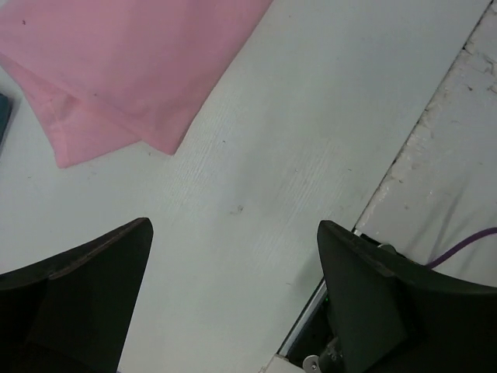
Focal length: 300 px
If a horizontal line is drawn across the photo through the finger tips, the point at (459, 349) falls below it.
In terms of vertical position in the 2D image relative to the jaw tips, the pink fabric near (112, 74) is further up.
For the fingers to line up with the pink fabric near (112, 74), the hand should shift 15.2 cm left.
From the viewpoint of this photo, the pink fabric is 35.5 cm away.
